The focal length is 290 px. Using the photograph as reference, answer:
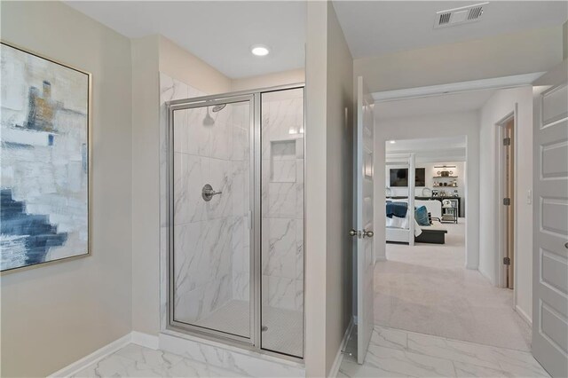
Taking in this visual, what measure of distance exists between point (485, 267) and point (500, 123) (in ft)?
6.38

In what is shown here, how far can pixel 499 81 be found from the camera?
231 centimetres

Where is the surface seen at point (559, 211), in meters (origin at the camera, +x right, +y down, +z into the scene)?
(1.77, 0.15, 1.89)

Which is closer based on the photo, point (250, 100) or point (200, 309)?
point (250, 100)

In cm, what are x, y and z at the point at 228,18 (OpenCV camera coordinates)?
(-39, -120, 207)

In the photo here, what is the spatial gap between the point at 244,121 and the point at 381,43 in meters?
1.28

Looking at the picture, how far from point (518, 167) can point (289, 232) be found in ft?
8.25

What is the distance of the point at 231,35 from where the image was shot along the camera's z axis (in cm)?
230

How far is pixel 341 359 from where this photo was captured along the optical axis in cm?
212

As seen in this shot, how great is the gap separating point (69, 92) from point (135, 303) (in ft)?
5.35

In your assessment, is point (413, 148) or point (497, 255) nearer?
point (497, 255)

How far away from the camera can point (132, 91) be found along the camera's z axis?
93.6 inches

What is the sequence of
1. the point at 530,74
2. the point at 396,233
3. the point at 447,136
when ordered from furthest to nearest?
the point at 396,233 > the point at 447,136 > the point at 530,74

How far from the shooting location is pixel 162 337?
227 cm

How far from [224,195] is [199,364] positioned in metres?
1.36

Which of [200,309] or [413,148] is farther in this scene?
[413,148]

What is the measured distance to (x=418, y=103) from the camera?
13.4ft

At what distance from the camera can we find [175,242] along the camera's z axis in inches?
95.3

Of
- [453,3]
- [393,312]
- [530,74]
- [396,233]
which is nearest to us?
[453,3]

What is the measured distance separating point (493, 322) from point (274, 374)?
85.4 inches

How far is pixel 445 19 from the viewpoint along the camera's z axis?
205cm

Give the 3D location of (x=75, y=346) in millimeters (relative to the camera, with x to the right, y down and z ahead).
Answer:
(-1401, 1061, 1983)

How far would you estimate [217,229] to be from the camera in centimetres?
282
